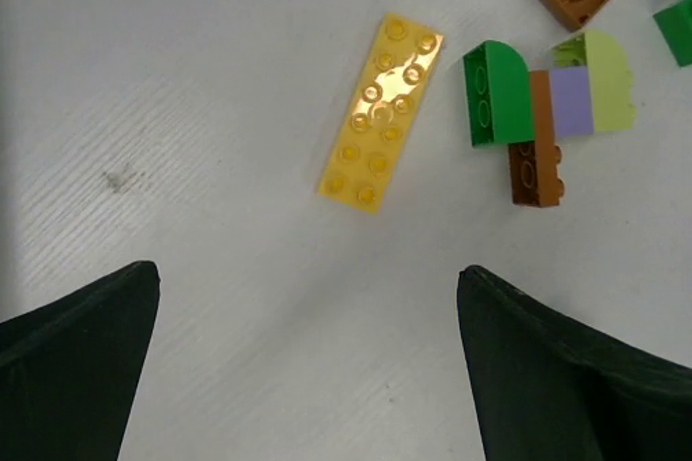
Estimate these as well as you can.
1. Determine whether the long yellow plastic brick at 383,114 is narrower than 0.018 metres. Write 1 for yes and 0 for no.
0
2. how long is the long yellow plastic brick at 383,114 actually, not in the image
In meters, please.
I'd say 0.096 metres.
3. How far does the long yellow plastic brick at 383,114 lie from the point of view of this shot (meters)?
The depth is 0.266 metres.
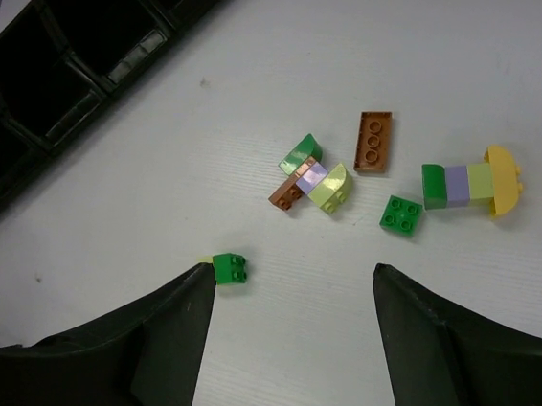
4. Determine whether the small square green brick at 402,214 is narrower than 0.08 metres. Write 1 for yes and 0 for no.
1
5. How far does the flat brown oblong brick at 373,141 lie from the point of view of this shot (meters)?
The depth is 0.389 metres.
